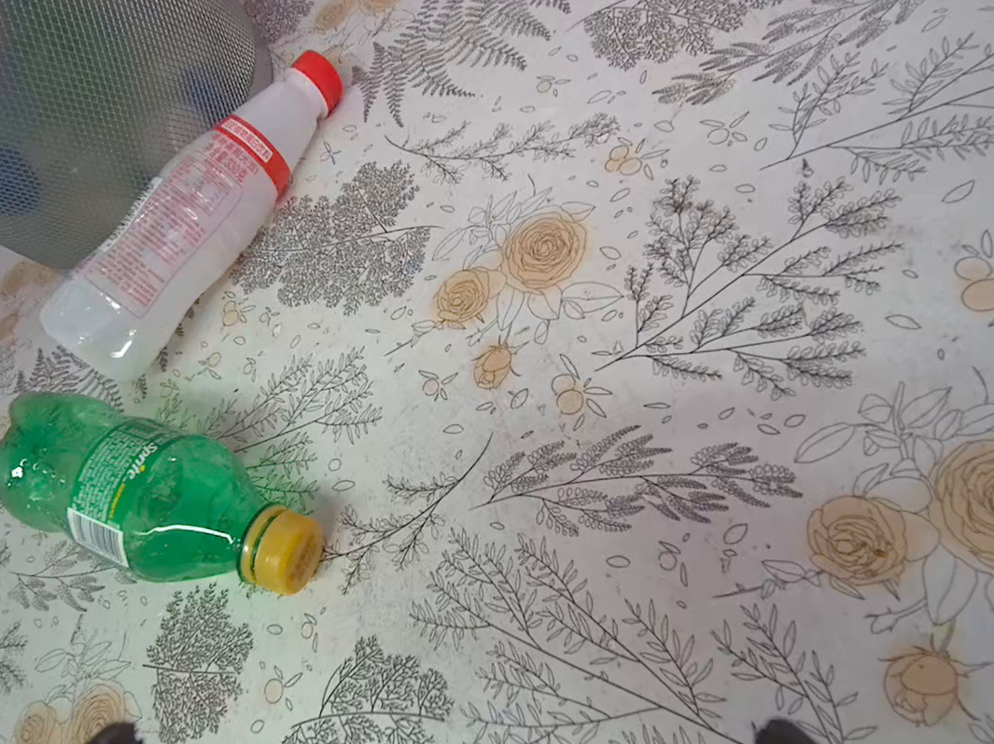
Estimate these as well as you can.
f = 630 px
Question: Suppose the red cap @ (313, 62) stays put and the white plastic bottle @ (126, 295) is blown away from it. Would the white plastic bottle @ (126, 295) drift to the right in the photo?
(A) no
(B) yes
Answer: (A) no

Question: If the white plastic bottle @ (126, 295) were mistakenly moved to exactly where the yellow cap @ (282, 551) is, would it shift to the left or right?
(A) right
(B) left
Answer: (A) right

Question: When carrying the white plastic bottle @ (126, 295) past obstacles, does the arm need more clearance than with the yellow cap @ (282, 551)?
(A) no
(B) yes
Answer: (B) yes

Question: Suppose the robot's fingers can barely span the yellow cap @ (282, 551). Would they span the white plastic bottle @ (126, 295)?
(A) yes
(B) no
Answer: (B) no

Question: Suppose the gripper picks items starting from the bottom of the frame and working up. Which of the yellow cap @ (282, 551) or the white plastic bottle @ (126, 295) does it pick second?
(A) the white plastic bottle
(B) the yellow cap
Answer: (A) the white plastic bottle

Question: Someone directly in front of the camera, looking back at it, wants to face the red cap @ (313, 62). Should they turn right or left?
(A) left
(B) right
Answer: (B) right

